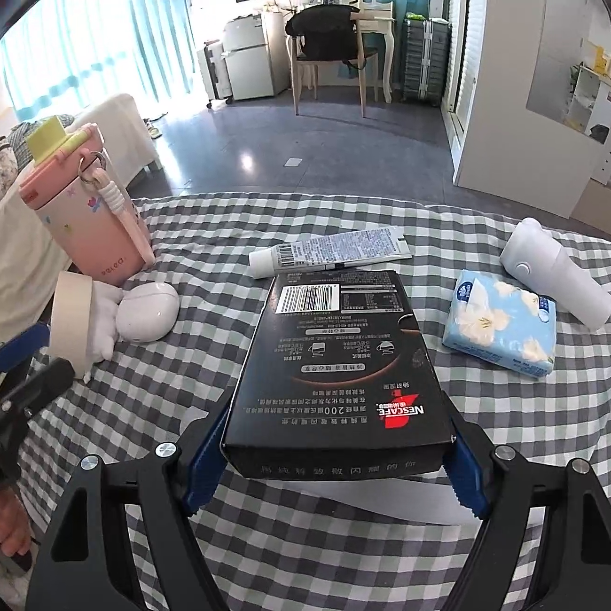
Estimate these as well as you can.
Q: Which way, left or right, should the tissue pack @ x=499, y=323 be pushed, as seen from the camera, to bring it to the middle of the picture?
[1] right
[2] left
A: [2]
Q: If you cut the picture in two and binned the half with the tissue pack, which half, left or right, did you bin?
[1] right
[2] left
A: [1]
